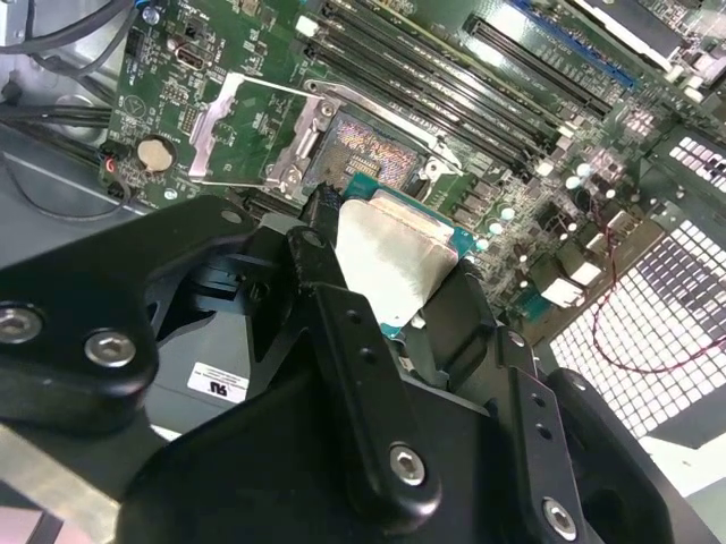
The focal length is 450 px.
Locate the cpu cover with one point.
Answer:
(214, 120)

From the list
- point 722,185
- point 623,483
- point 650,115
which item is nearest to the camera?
point 623,483

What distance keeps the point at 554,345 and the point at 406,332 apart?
101mm

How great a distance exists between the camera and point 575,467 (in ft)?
0.33

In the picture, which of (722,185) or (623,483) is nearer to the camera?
(623,483)

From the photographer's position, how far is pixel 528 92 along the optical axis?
24.3cm

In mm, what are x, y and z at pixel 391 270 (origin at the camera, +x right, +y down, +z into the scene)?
(10, 0, 147)

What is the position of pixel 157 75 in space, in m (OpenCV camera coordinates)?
(-0.112, -0.107, 0.245)

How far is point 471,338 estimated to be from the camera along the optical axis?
127mm

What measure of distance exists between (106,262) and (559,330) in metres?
0.29

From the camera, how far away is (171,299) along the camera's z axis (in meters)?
0.10

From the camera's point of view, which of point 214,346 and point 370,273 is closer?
point 370,273

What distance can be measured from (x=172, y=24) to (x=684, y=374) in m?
0.31

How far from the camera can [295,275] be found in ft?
0.32

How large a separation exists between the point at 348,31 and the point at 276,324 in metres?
0.18

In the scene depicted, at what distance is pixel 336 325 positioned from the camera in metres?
0.08

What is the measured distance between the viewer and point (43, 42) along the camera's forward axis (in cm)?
17.9

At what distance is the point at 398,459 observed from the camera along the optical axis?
62 mm
